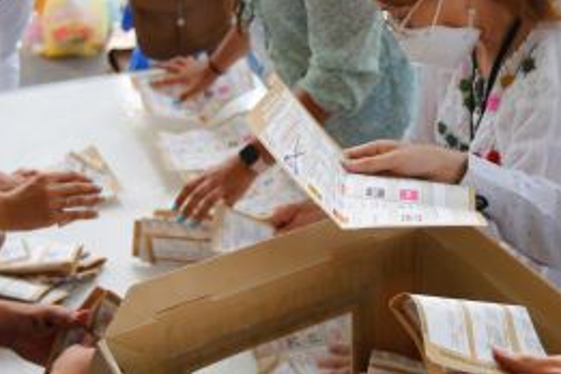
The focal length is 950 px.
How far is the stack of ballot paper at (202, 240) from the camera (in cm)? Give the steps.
Edges: (132, 237), (274, 234)
Real size ≈ 27.6 cm
Size in pixels = sqrt((274 - 132)^2 + (237 - 234)^2) = 142 px
Distance = focal length * real size / size in pixels = 950 * 27.6 / 142 = 184.6 cm
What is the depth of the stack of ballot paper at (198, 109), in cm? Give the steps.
Edges: (137, 96), (262, 87)
Real size ≈ 33.4 cm
Size in pixels = sqrt((262 - 137)^2 + (96 - 87)^2) = 125 px
Distance = focal length * real size / size in pixels = 950 * 33.4 / 125 = 253.8 cm
